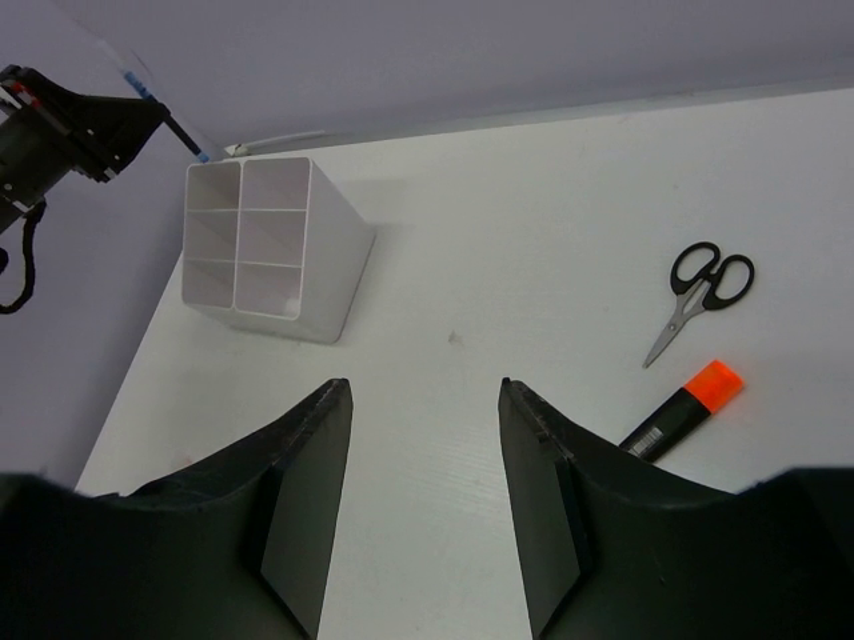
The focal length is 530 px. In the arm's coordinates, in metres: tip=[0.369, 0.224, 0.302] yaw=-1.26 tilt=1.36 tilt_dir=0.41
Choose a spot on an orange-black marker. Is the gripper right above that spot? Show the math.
Orange-black marker: pixel (715, 386)
Where the gripper would land: (603, 515)
Error right in the picture: about 0.093 m
Error up in the picture: about 0.081 m
Picture right, in the arm's axes = (cos(yaw), sin(yaw)) = (cos(-1.26), sin(-1.26)) = (0.306, -0.952)
Picture up, in the arm's axes = (-sin(yaw), cos(yaw)) = (0.952, 0.306)
Move = error right * picture right + error up * picture up = 0.093 * (0.306, -0.952) + 0.081 * (0.952, 0.306) = (0.106, -0.064) m
New position = tip + move = (0.369, 0.224) + (0.106, -0.064) = (0.475, 0.160) m
Distance to move = sqrt(0.106^2 + (-0.064)^2) = 0.124 m
Lined up (within 0.02 m)? 0.124 >= 0.02, so no
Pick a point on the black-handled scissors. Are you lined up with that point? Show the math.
Black-handled scissors: pixel (710, 276)
Where the gripper would land: (603, 515)
Error right in the picture: about 0.110 m
Error up in the picture: about 0.174 m
Picture right, in the arm's axes = (cos(yaw), sin(yaw)) = (cos(-1.26), sin(-1.26)) = (0.306, -0.952)
Picture up, in the arm's axes = (-sin(yaw), cos(yaw)) = (0.952, 0.306)
Move = error right * picture right + error up * picture up = 0.110 * (0.306, -0.952) + 0.174 * (0.952, 0.306) = (0.199, -0.051) m
New position = tip + move = (0.369, 0.224) + (0.199, -0.051) = (0.568, 0.173) m
Distance to move = sqrt(0.199^2 + (-0.051)^2) = 0.205 m
Lined up (within 0.02 m)? 0.205 >= 0.02, so no
